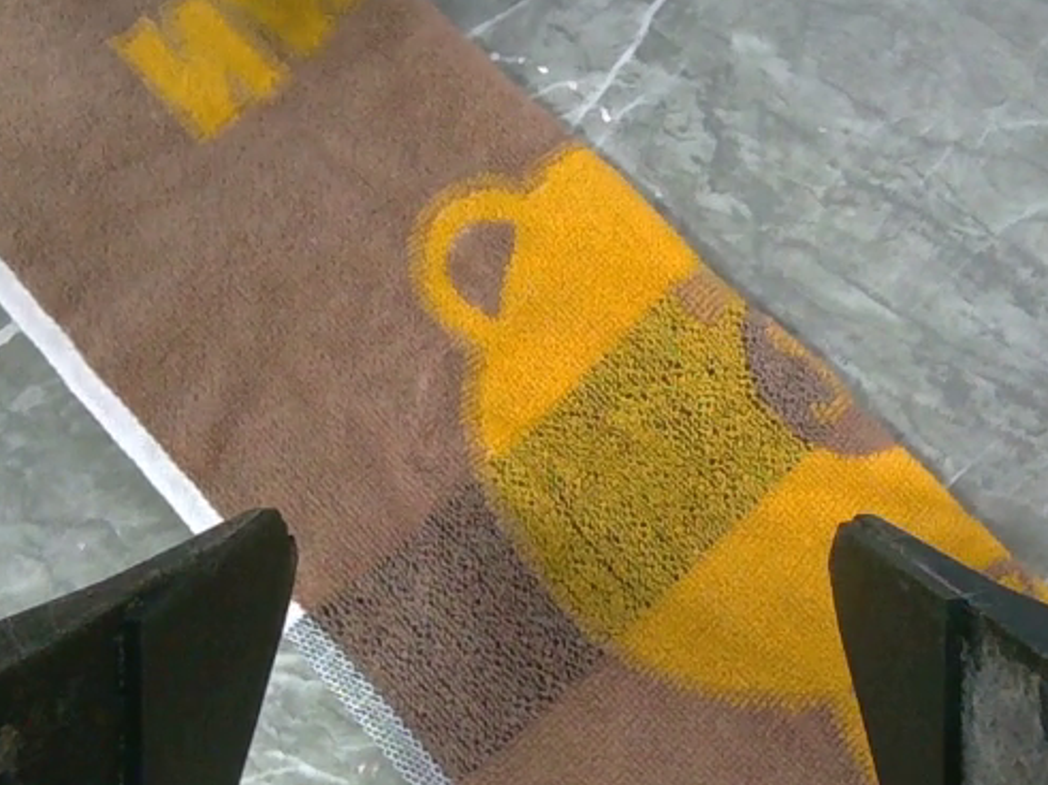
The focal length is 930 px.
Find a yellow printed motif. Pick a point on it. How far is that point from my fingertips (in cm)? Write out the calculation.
Where the fingertips would meet: pixel (559, 536), depth ≈ 14.9 cm
Yellow printed motif: pixel (669, 498), depth ≈ 20.7 cm
Ahead = object depth − fingertip depth = 20.7 − 14.9 = 5.8 cm
Right of the fingertips ≈ 2.2 cm
Down from the fingertips ≈ -0.1 cm
Straight-line distance = √(ahead² + right² + down²) = √(5.8² + 2.2² + (-0.1)²) = 6.2 cm
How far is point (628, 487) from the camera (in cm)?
20.8
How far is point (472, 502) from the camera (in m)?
0.21
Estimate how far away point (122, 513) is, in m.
0.21
